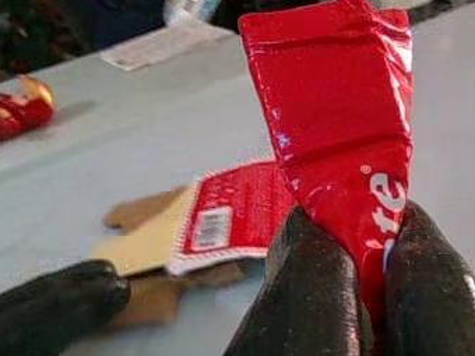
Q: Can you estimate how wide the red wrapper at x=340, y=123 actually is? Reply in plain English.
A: The real width of the red wrapper at x=340, y=123 is roughly 0.022m.
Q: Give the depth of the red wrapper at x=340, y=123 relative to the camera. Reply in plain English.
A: In camera coordinates, the red wrapper at x=340, y=123 has a depth of 0.096m.
